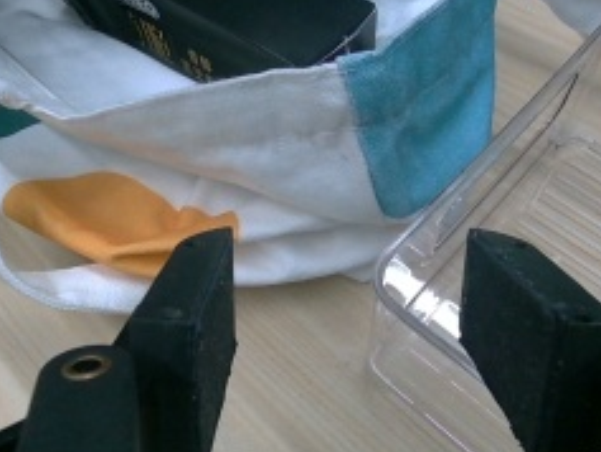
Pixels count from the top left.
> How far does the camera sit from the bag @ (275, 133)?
about 17.1 centimeters
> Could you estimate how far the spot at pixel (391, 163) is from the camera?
about 17.2 centimeters
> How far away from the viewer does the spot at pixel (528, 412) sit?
about 7.8 centimeters
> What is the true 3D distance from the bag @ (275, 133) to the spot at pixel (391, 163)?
about 3.7 centimeters
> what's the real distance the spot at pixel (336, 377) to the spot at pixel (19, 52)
about 21.2 centimeters
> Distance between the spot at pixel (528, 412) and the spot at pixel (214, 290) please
about 4.9 centimeters
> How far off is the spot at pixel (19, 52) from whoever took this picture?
about 26.4 centimeters
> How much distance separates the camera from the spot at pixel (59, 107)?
about 20.6 centimeters
